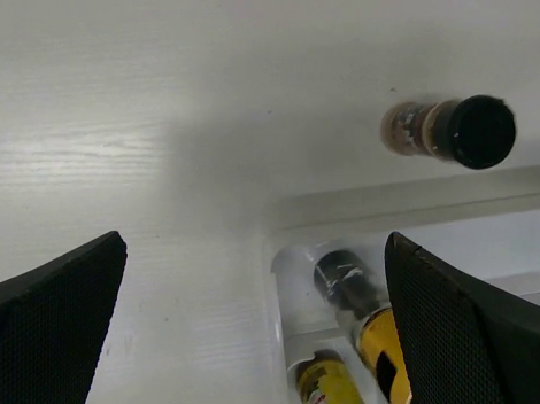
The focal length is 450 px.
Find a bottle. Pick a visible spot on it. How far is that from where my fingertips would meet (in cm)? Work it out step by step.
Where the fingertips would meet: pixel (251, 238), depth ≈ 14.9 cm
Bottle: pixel (470, 132), depth ≈ 24.5 cm
Forward = object depth − fingertip depth = 24.5 − 14.9 = 9.6 cm
Right of the fingertips ≈ 11.5 cm
Down from the fingertips ≈ -4.7 cm
Total distance = √(forward² + right² + down²) = √(9.6² + 11.5² + (-4.7)²) = 15.7 cm
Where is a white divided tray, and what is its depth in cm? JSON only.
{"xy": [529, 235], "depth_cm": 37.2}
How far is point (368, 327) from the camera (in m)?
0.239
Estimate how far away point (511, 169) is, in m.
0.364
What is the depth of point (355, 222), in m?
0.352
